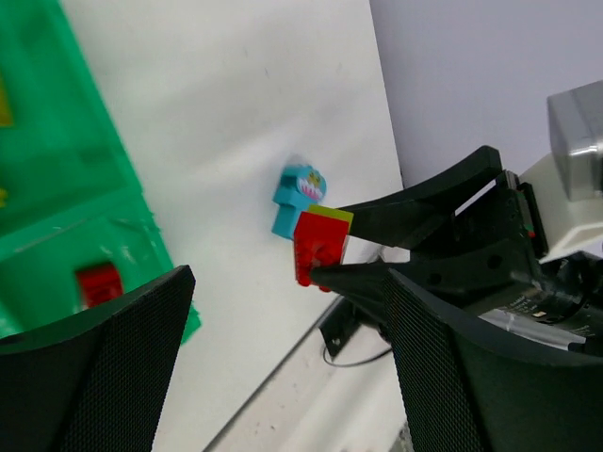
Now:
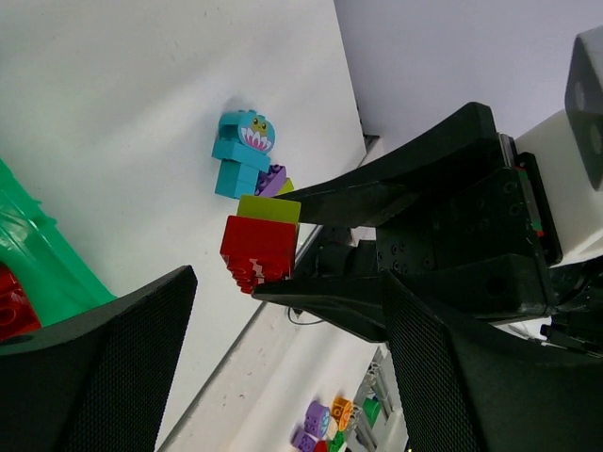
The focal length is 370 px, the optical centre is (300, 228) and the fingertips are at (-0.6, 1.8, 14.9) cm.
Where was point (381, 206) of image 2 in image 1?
[415, 225]
